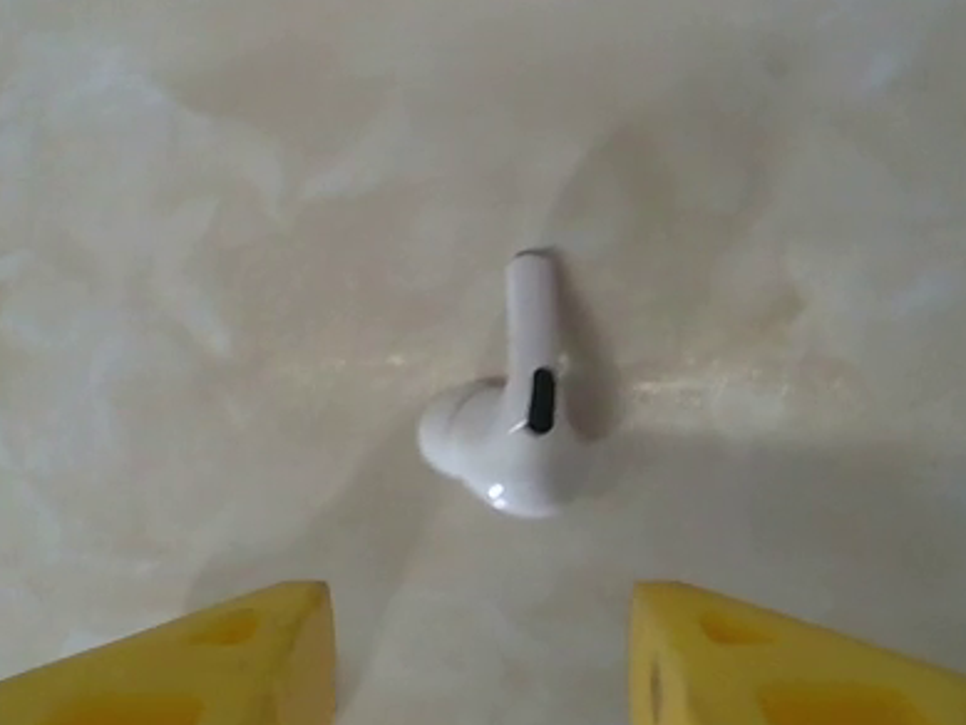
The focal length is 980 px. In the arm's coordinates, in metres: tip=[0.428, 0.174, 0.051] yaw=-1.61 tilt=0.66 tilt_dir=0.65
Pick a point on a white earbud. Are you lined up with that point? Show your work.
White earbud: pixel (500, 438)
Going straight down, the gripper lands at: (607, 543)
Offset right in the picture ≈ -0.010 m
Offset up in the picture ≈ 0.015 m
Picture right, in the arm's axes = (cos(yaw), sin(yaw)) = (cos(-1.61), sin(-1.61)) = (-0.039, -0.999)
Picture up, in the arm's axes = (-sin(yaw), cos(yaw)) = (0.999, -0.039)
Move = offset right × picture right + offset up × picture up = -0.010 × (-0.039, -0.999) + 0.015 × (0.999, -0.039) = (0.015, 0.009) m
New position = tip + move = (0.428, 0.174) + (0.015, 0.009) = (0.443, 0.183) m
Distance to move = √(0.015² + 0.009²) = 0.017 m
Lined up (within 0.02 m)? 0.017 < 0.02, so yes
